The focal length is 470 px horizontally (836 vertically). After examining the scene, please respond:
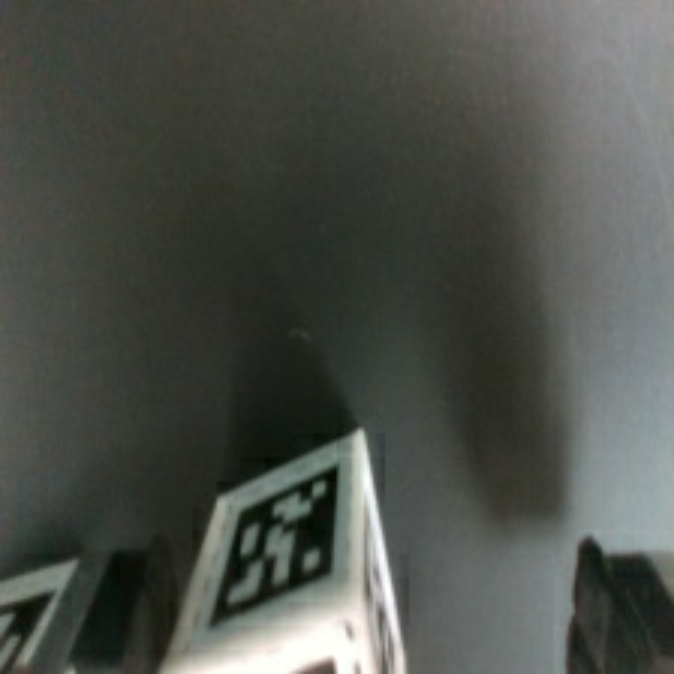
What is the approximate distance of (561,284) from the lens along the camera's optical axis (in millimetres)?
89

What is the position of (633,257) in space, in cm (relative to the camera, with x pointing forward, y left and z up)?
(8.8, -5.4, 0.8)

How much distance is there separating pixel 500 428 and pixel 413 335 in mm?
21

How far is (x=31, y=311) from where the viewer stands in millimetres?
93

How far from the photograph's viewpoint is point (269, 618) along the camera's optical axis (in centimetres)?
6.8

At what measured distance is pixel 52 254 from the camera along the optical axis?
0.298 ft

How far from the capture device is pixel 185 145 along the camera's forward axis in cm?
8.7

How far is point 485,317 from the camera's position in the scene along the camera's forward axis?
9.1cm

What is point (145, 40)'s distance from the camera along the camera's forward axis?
0.084m

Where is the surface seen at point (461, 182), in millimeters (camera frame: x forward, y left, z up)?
(86, -22, 15)

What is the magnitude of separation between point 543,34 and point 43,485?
109mm

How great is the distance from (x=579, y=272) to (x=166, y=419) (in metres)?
0.081

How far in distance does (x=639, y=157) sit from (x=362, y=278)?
51mm

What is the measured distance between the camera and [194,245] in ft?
0.295

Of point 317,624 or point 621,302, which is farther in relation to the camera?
point 621,302

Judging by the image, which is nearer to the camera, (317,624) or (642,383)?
(317,624)

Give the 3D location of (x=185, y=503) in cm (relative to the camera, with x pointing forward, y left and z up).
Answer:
(9.9, 3.3, -2.0)

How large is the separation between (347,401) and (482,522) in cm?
3.1

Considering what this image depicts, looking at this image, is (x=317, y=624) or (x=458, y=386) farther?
(x=458, y=386)

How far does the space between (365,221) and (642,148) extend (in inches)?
1.95

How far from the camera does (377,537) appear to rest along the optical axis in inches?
3.60
